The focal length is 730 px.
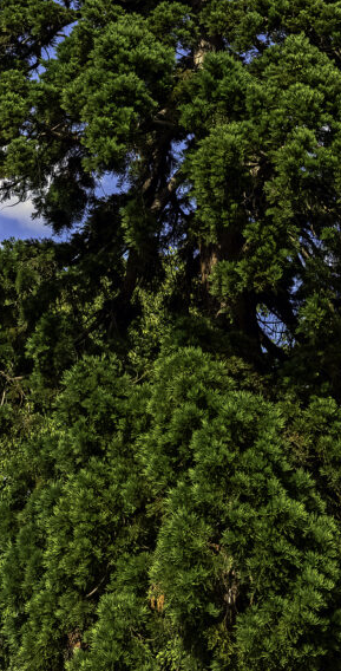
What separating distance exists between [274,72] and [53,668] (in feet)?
20.7

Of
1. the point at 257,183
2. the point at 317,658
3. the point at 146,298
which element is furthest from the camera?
the point at 146,298

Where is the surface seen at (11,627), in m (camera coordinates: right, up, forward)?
(-1.66, -3.04, 8.15)

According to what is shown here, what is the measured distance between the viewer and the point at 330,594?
19.9 feet

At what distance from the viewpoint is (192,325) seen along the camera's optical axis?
785 centimetres

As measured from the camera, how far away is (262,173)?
7245 mm

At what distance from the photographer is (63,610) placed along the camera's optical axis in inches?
281

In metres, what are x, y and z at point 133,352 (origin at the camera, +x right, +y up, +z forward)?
(-0.50, -0.22, 10.24)

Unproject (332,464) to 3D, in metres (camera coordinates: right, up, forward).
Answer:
(1.48, -1.17, 6.80)

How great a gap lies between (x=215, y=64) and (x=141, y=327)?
4016 millimetres

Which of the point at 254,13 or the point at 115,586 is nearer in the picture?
the point at 115,586

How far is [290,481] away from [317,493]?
542 mm

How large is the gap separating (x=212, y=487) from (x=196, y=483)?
0.16 metres

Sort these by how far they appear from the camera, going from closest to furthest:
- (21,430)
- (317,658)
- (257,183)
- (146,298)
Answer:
(317,658) < (257,183) < (21,430) < (146,298)

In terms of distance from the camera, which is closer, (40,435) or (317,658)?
(317,658)

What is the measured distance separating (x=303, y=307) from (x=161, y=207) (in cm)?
331

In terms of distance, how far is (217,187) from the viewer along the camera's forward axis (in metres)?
6.81

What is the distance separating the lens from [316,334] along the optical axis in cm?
723

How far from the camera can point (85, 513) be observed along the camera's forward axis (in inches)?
280

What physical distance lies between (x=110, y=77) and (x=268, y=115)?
1749mm

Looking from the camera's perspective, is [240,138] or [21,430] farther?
[21,430]

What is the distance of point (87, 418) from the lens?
764 centimetres

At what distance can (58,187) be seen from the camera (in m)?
9.81
